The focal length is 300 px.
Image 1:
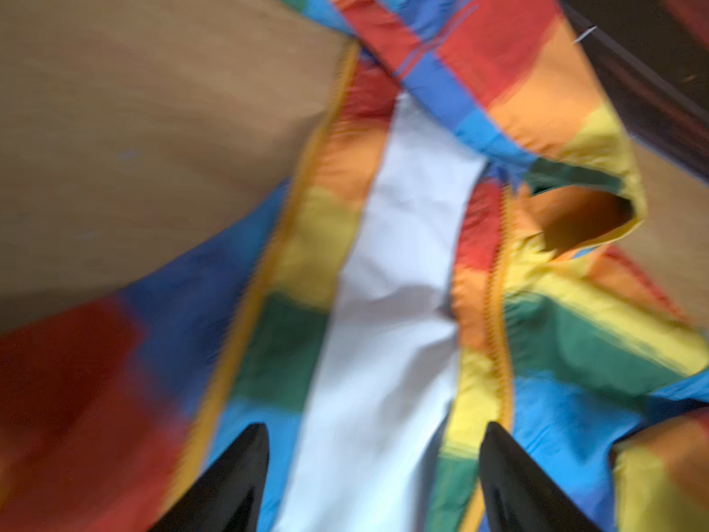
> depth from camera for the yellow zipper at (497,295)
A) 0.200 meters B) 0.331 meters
A
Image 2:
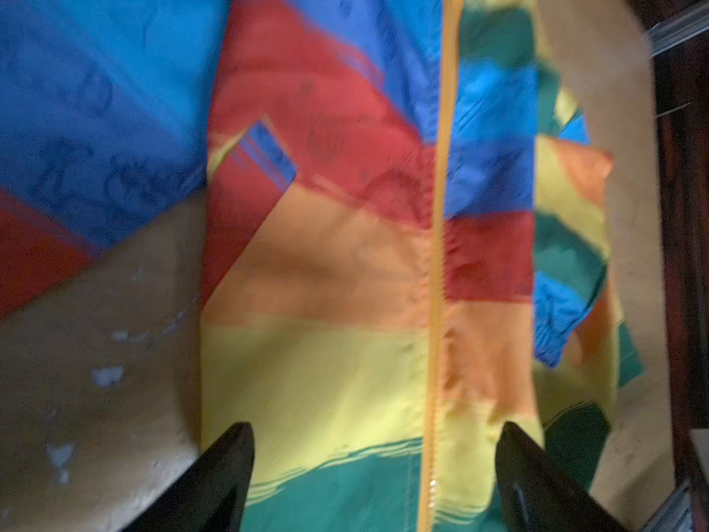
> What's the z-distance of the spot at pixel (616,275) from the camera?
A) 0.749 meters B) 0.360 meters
B
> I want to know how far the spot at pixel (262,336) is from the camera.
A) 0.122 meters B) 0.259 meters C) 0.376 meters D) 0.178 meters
A
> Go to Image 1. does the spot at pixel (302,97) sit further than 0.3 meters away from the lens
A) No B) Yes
A
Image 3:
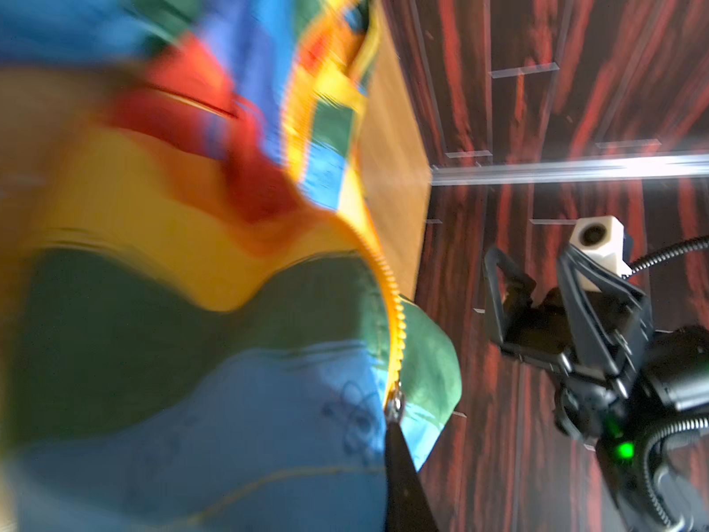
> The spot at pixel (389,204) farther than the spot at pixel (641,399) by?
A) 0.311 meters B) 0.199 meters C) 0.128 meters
A
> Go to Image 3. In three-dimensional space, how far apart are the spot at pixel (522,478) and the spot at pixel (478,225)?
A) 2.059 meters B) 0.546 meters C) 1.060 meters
B
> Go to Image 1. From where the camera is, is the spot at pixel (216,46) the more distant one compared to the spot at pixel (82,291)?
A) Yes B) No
A
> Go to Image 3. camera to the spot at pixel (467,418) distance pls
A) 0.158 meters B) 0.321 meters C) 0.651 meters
C
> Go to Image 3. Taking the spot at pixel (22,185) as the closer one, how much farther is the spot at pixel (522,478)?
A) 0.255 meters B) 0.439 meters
B
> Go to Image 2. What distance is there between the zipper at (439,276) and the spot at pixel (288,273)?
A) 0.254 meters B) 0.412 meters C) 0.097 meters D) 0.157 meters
C
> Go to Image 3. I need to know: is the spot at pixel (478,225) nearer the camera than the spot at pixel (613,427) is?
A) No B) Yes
A
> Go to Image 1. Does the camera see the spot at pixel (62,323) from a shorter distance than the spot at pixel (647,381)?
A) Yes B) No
A
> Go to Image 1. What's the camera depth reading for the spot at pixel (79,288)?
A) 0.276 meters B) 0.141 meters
B
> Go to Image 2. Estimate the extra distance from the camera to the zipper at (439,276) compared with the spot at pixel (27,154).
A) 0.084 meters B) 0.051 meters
A
